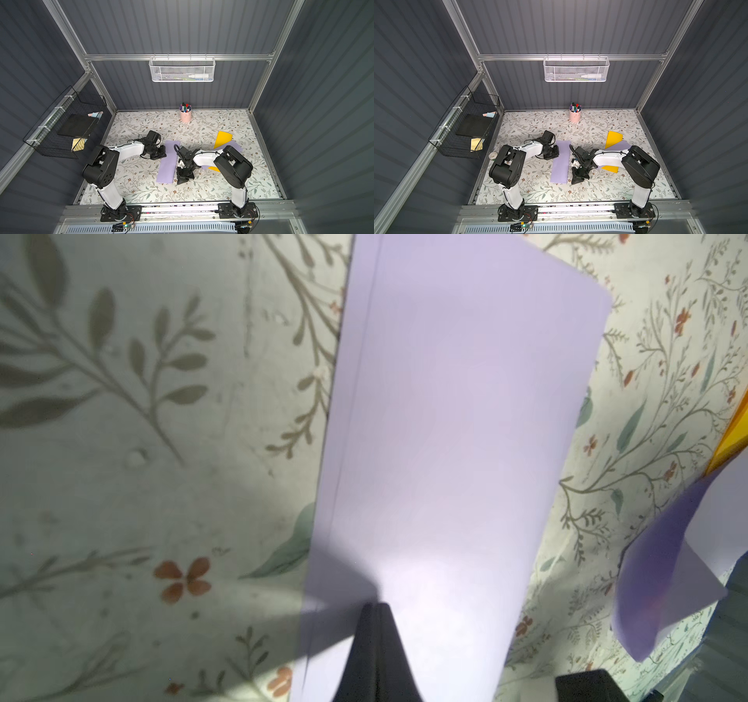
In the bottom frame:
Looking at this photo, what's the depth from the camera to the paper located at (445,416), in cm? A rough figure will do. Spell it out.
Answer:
Nine centimetres.
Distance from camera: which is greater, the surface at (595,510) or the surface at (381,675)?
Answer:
The surface at (595,510).
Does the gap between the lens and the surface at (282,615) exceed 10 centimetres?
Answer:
No.
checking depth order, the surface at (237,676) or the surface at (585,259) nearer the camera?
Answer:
The surface at (237,676).
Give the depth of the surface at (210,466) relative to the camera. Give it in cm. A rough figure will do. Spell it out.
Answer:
Six centimetres.
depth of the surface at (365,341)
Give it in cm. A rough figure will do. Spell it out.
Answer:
Seven centimetres.
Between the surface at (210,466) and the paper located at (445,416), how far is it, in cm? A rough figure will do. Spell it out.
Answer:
Seven centimetres.
